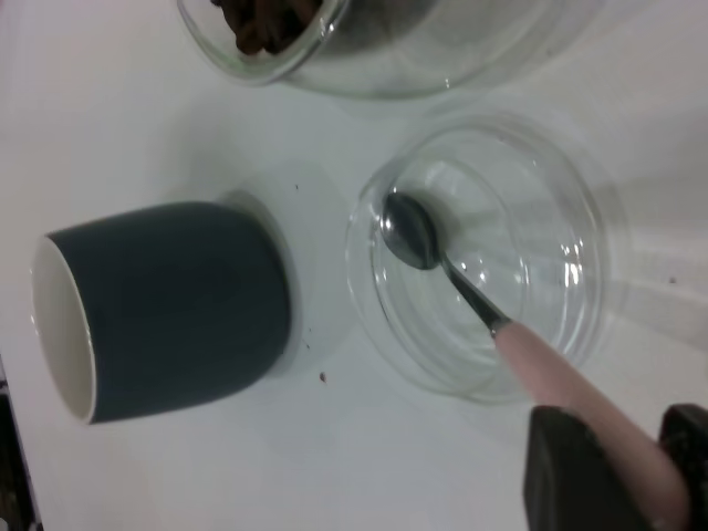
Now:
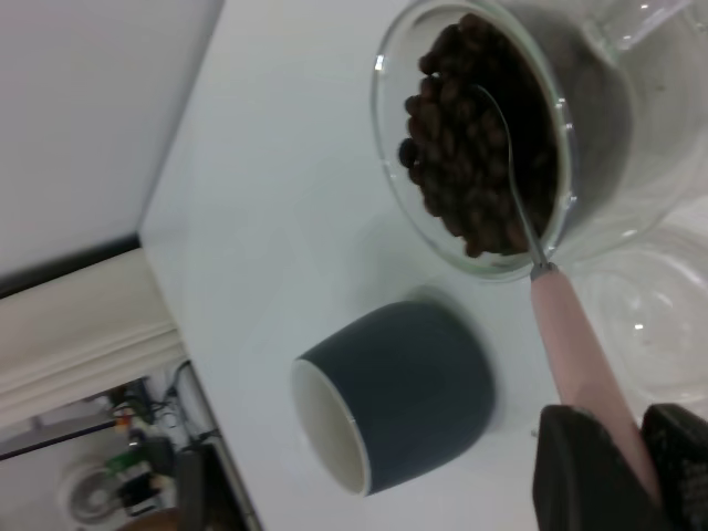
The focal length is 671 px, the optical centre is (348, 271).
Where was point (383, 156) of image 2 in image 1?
out of view
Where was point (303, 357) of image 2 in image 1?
[51, 237]
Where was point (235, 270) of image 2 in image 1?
[40, 172]
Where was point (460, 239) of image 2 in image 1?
[238, 37]
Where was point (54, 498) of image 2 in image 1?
out of view
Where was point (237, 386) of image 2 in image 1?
[29, 319]
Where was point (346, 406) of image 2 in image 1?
[85, 297]
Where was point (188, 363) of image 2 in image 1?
out of view
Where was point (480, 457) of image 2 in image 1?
[266, 406]
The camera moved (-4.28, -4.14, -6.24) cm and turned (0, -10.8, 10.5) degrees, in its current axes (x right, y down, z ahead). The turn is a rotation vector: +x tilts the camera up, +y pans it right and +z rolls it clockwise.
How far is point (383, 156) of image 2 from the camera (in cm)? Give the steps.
Same point in image 1: out of view, so can't triangulate
Depth by eye: about 23.7 cm
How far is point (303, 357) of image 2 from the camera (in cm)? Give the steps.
Same point in image 1: (51, 237)
Lens distortion: small
Corrected for the turn = (51, 237) rotated by (0, 10.8, -10.5) degrees = (190, 279)
Disparity in x = 190 - 303 = -113 px
Pixels from centre = 190 - 348 = -158 px
Depth = (focal length * move right - pixels from centre * move ahead) / disparity = (671 * (-4.28) - (-158) * (-6.24)) / (-113) = (-2871.88 - 985.92) / (-113) = -3857.8 / (-113) = 34.1 cm
